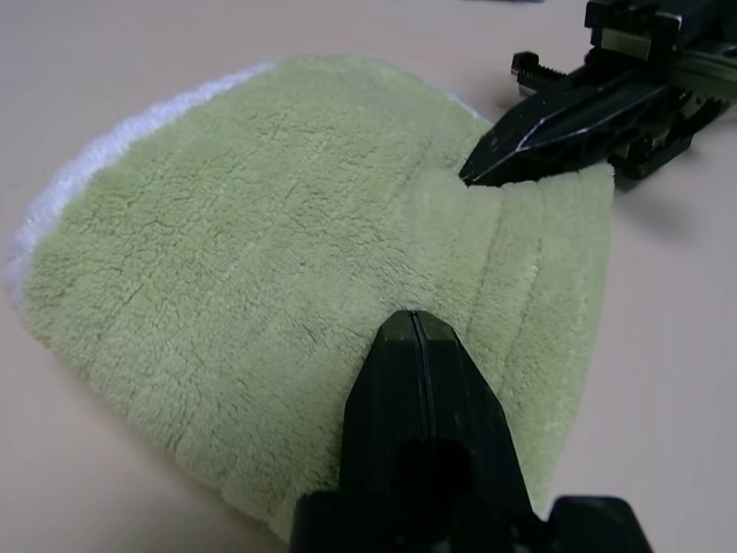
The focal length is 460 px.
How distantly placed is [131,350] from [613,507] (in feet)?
0.456

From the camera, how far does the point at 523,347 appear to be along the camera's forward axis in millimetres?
166

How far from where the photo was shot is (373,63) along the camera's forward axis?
250mm

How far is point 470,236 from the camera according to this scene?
0.191m

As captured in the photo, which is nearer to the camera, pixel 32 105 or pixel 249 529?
pixel 249 529

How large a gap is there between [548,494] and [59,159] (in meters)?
0.254

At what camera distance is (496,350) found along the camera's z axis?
16.5cm

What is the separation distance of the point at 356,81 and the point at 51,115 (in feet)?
0.536

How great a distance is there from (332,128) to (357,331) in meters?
0.093

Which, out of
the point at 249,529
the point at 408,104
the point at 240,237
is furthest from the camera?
the point at 408,104

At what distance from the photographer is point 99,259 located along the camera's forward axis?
0.495ft

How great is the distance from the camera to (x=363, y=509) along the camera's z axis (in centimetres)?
8.5

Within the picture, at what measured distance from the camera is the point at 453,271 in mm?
180

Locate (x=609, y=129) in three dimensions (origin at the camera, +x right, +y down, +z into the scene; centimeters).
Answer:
(8.7, -5.5, 16.2)

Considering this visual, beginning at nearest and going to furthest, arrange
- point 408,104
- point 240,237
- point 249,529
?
point 249,529
point 240,237
point 408,104

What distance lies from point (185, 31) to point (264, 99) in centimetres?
16.6

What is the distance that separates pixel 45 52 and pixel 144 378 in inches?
10.40

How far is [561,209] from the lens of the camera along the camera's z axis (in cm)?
20.9

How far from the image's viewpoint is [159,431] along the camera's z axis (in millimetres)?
143

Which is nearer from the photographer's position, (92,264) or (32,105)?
(92,264)

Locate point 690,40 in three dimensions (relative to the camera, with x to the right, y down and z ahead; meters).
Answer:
(0.109, -0.082, 0.153)

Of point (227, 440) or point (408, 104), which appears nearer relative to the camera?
point (227, 440)

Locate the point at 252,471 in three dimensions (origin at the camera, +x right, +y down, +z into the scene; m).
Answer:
(-0.035, 0.058, 0.138)
